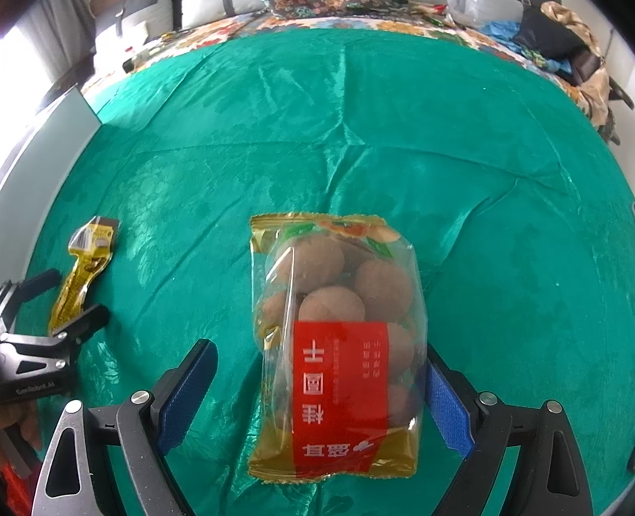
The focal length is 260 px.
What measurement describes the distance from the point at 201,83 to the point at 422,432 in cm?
44.2

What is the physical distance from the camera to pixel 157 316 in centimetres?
15.3

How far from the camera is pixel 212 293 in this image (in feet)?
0.51

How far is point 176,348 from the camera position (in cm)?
14.3

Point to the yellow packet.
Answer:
(82, 269)

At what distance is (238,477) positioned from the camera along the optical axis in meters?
0.11

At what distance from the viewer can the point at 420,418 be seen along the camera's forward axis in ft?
0.29

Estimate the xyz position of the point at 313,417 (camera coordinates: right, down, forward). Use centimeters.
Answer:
(-0.1, 5.7, 8.2)

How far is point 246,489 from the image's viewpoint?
0.10m

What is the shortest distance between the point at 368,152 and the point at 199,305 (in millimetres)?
167

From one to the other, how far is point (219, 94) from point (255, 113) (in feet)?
0.28

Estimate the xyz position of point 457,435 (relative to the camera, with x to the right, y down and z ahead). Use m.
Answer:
(0.046, 0.057, 0.062)

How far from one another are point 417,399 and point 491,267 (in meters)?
0.11

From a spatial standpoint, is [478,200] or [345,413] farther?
[478,200]

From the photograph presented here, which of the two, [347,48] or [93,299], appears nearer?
[93,299]

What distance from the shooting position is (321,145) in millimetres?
202

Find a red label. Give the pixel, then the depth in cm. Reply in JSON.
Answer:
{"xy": [340, 341], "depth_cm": 9.1}

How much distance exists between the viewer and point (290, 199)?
0.594 ft

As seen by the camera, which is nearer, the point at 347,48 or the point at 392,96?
the point at 392,96
